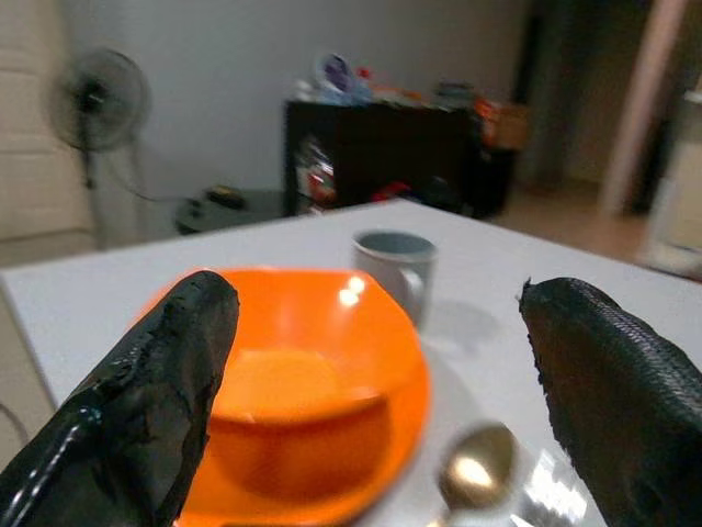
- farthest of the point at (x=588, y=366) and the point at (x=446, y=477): the point at (x=446, y=477)
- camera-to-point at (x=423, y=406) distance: 297 millimetres
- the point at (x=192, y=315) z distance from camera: 75 millimetres
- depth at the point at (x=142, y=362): 63 millimetres
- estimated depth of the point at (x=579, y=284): 87 millimetres
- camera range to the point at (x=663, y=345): 68 millimetres
